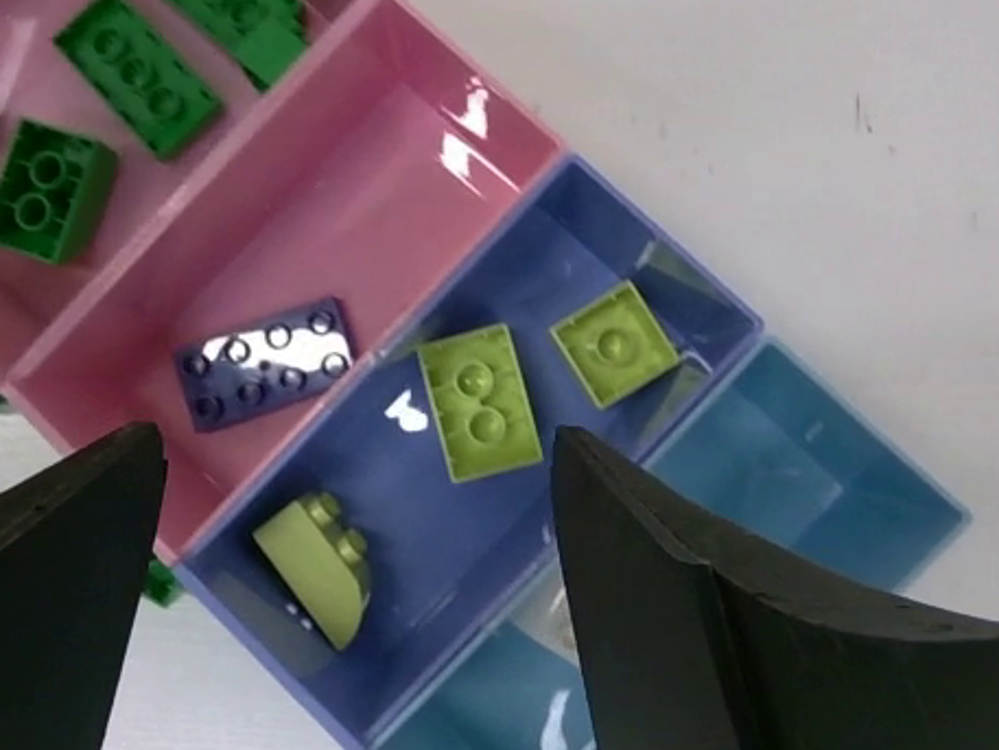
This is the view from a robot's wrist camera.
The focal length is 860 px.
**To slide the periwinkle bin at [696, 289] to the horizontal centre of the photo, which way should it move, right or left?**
left

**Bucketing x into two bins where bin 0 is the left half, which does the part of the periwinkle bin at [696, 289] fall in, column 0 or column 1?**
column 1

